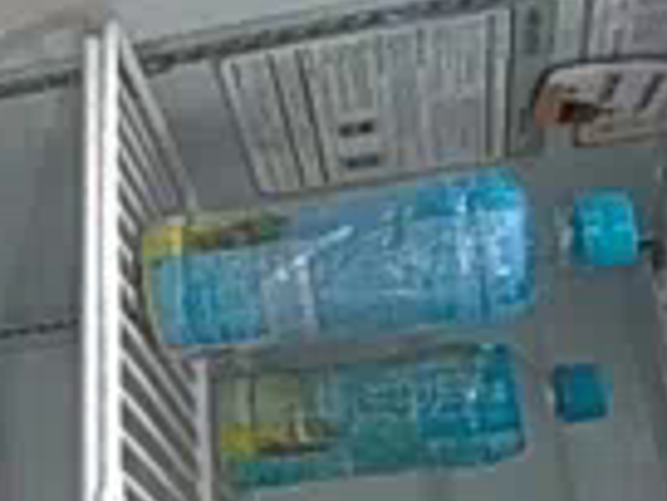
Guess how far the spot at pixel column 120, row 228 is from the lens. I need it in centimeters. The camera is 42.7 cm from the spot at pixel column 120, row 228.
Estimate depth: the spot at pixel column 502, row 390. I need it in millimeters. The spot at pixel column 502, row 390 sits about 568 mm away.
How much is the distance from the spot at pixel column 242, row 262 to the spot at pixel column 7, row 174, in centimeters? I get 20.6 cm.
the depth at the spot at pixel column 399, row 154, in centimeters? 62.3 cm or so.
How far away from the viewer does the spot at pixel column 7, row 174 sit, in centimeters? The camera is 58.7 cm from the spot at pixel column 7, row 174.
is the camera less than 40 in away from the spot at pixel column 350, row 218 yes
